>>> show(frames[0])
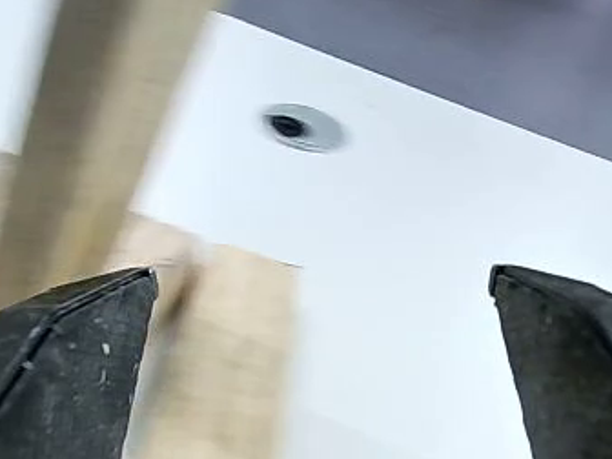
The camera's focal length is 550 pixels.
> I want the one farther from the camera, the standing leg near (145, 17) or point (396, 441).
point (396, 441)
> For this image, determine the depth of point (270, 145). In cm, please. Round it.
32 centimeters
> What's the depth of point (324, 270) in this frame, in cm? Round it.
24 centimeters
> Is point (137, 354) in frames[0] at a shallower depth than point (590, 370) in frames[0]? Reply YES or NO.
NO
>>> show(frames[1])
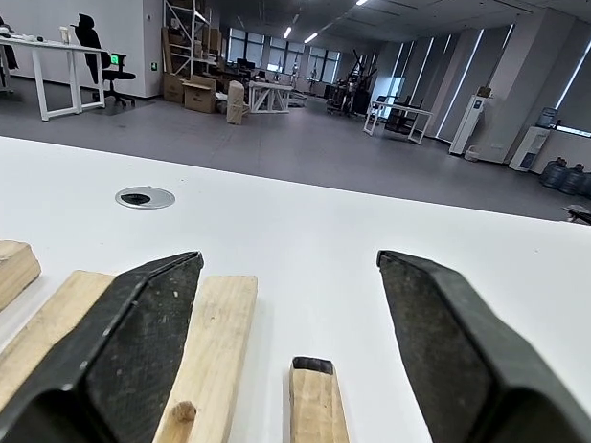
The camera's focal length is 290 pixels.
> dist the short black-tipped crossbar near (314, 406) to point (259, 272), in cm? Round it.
12 centimeters
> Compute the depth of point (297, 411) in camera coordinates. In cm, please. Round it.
13 centimeters
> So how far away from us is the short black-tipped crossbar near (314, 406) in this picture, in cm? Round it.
13 centimeters
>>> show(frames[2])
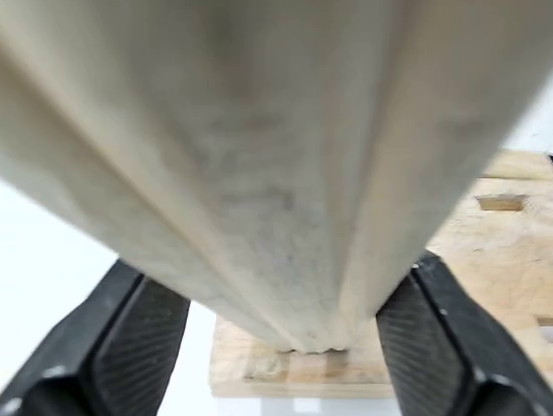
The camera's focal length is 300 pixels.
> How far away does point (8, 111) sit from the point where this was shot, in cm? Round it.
4 centimeters
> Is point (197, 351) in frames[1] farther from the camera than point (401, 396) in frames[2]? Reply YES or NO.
YES
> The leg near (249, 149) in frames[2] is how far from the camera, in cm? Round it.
4 centimeters
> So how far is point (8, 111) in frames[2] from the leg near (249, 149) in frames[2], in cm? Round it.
3 centimeters
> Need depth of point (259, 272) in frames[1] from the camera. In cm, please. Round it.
24 centimeters
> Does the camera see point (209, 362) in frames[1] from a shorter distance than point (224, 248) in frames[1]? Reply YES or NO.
YES
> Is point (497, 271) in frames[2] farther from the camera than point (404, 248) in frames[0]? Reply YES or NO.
NO
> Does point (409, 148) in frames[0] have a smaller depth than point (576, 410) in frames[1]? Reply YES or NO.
NO
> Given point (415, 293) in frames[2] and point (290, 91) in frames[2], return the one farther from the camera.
point (415, 293) in frames[2]
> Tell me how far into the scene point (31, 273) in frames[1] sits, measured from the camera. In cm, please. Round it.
18 centimeters
